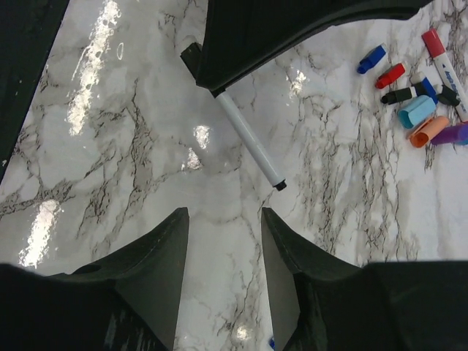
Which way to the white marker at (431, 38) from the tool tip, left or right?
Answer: Right!
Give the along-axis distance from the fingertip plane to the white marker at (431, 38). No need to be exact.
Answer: I'd say 10 inches.
